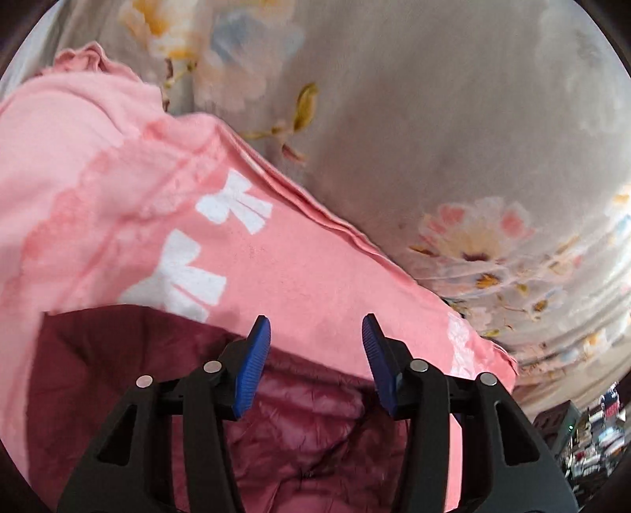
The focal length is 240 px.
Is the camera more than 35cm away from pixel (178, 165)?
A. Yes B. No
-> B
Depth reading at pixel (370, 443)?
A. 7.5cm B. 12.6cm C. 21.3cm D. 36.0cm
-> C
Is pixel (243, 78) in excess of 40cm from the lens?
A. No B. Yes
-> A
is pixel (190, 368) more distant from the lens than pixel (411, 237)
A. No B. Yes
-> A
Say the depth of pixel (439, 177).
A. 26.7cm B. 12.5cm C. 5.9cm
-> A
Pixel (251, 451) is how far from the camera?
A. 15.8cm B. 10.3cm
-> A
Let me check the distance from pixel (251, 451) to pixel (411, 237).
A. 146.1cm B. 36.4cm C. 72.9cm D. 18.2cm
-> B
